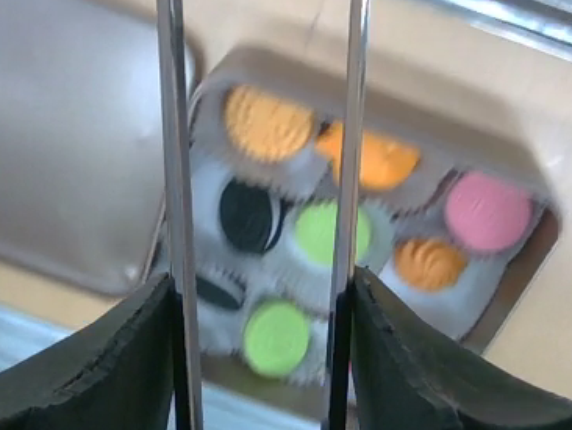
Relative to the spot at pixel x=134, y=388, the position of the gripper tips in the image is higher.
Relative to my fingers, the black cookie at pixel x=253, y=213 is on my left.
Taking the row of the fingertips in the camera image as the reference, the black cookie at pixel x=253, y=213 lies above it.
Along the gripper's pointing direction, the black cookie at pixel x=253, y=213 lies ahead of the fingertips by 128 millimeters.
